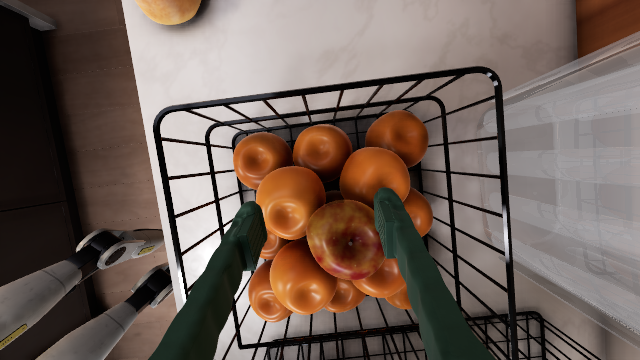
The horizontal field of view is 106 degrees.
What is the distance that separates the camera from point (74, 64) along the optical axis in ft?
4.000

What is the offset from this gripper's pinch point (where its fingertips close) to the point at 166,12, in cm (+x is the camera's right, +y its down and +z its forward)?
(-18.5, -22.9, 12.2)

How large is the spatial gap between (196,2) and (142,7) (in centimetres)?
6.3

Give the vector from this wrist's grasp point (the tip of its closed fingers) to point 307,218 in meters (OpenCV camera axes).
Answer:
(-0.011, 0.010, 0.055)

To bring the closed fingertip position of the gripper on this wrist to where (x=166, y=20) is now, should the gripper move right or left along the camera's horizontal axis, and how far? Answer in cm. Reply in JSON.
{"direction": "left", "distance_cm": 19.1}

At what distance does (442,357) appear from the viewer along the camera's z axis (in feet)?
0.226

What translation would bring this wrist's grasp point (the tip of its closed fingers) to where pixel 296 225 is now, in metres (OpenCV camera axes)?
(-0.022, 0.017, 0.059)

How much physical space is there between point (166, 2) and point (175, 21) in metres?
0.024

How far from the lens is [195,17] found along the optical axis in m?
0.327

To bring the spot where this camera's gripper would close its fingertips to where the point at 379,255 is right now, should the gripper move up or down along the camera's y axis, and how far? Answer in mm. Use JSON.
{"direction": "down", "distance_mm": 34}

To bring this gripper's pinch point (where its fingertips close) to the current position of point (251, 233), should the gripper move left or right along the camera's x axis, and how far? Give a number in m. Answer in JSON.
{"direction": "left", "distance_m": 0.040}

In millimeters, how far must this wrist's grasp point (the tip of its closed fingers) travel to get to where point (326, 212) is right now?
27

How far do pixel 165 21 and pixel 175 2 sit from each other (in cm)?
3.1

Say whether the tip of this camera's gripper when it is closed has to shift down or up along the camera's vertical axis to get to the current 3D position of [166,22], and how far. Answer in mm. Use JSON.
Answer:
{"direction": "up", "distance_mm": 225}

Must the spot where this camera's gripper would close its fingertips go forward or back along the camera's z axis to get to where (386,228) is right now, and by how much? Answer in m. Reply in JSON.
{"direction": "back", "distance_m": 0.040}

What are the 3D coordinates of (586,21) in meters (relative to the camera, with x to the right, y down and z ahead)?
(0.337, -0.200, 0.310)

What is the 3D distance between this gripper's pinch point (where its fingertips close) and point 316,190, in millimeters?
63

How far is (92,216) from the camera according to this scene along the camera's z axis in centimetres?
128.2

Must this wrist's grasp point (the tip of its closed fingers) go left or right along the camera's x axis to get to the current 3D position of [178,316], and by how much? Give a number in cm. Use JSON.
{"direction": "left", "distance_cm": 5.1}

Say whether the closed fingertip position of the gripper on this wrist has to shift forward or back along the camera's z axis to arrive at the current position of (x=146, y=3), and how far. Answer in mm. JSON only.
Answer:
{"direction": "forward", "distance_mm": 115}
